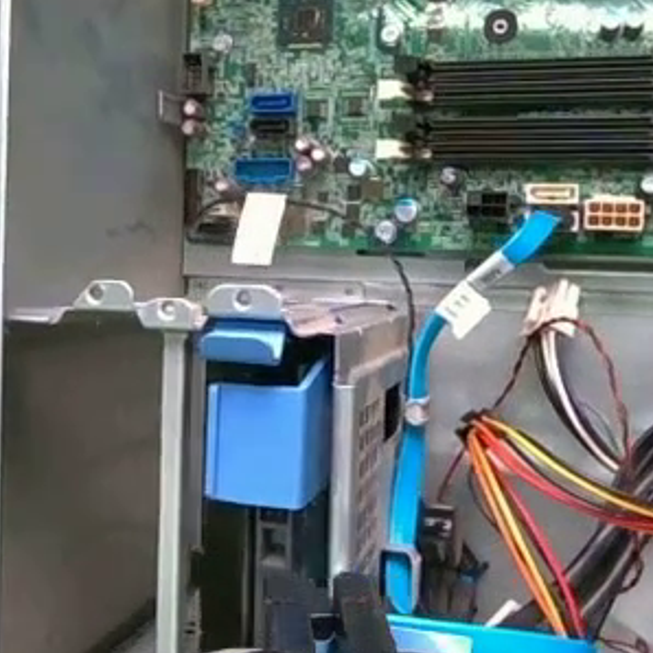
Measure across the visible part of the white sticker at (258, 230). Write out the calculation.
Real size ~ 2.3 cm
Opposite edges: (251, 263), (266, 194)
Size in the image = sqrt((266 - 251)**2 + (263 - 194)**2) = 71 px
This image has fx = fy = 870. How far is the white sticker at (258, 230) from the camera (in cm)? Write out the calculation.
Depth = focal length * real size / size in the image = 870 * 2.3 / 71 = 28.2 cm
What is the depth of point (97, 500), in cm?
29.3
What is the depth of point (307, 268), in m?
0.339
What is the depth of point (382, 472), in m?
0.246
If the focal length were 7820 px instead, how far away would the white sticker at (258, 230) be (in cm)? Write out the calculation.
Depth = focal length * real size / size in the image = 7820 * 2.3 / 71 = 253.3 cm
